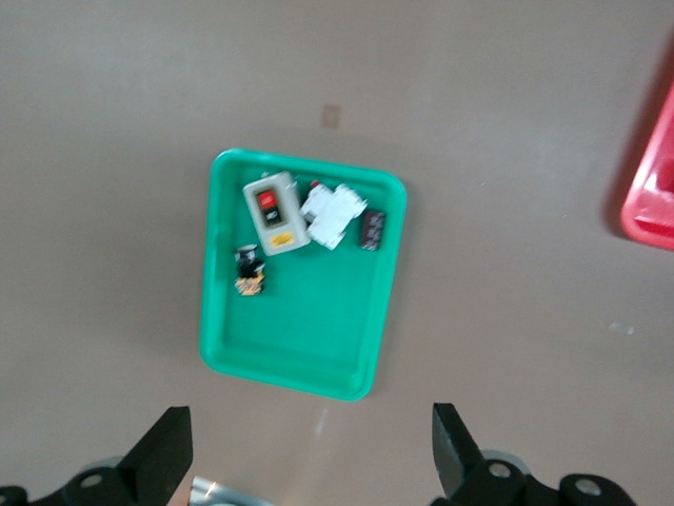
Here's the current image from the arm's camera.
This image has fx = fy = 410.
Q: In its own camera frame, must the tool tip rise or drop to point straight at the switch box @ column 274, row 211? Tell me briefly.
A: Looks like up.
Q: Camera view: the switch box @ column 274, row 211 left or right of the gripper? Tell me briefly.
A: Should be left.
